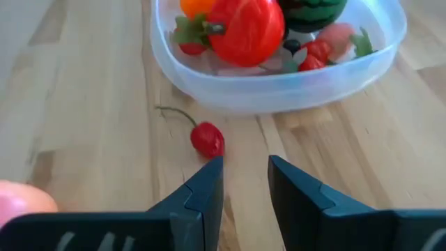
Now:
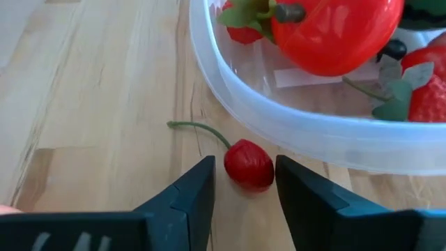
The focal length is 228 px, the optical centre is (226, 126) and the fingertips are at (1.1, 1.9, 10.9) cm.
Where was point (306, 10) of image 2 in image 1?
[226, 25]
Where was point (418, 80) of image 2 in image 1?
[300, 59]
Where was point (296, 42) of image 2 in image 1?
[226, 47]
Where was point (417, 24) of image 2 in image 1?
[305, 28]
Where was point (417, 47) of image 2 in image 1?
[306, 42]
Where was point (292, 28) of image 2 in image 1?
[221, 38]
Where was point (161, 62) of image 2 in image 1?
[133, 78]
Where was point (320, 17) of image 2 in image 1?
[235, 29]
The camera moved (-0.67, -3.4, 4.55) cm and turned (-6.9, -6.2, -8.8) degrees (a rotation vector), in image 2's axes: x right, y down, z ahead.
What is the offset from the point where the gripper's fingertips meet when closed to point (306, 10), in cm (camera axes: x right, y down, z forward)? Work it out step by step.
Same point in image 1: (226, 25)
Lens distortion: small
Without the rotation = (226, 25) rotated by (6.9, 6.2, 8.8) degrees = (270, -8)
Disparity in x = 270 - 306 = -36 px
Pixels from centre = 270 - 226 = 44 px
Depth = (focal length * move right - pixels from centre * move ahead) / disparity = (228 * (-0.67) - 44 * 4.55) / (-36) = (-152.76 - 200.2) / (-36) = -352.96 / (-36) = 9.8 cm
Right of the camera = (x - centre x) * depth / focal length = (306 - 226) * 9.8 / 228 = 3.4 cm
Down from the camera = (y - centre y) * depth / focal length = (10 - 126) * 9.8 / 228 = -5.0 cm
Offset = (right, down, depth) - fingertips = (3.4, -5.0, 9.8) - (1.1, 1.9, 10.9) = (2.3, -6.9, -1.1) cm
Would closing now pinch that exact spot? no
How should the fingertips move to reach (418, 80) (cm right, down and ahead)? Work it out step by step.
Same point in image 1: (300, 59)
Lens distortion: small
Without the rotation = (300, 59) rotated by (6.9, 6.2, 8.8) degrees = (345, 40)
Disparity in x = 345 - 418 = -73 px
Pixels from centre = 345 - 226 = 119 px
Depth = (focal length * move right - pixels from centre * move ahead) / disparity = (228 * (-0.67) - 119 * 4.55) / (-73) = (-152.76 - 541.45) / (-73) = -694.21 / (-73) = 9.5 cm
Right of the camera = (x - centre x) * depth / focal length = (418 - 226) * 9.5 / 228 = 8.0 cm
Down from the camera = (y - centre y) * depth / focal length = (80 - 126) * 9.5 / 228 = -1.9 cm
Offset = (right, down, depth) - fingertips = (8.0, -1.9, 9.5) - (1.1, 1.9, 10.9) = (6.9, -3.8, -1.4) cm
Would closing now pinch that exact spot? no
